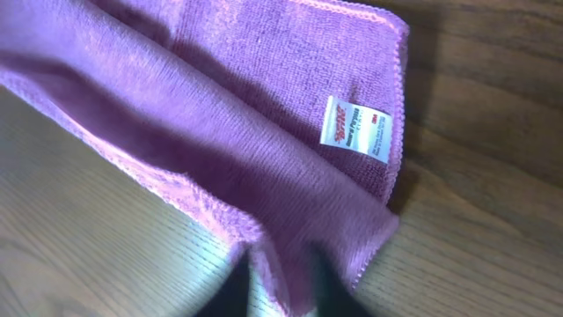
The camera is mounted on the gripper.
Query: Along the gripper's pointing direction, how far is the fingertip plane from the cloth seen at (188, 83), in mm? Format: JSON
Result: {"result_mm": 75}
Query: L/R offset to the cloth from the tips, in mm? Format: JSON Positive means right.
Result: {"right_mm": -46}
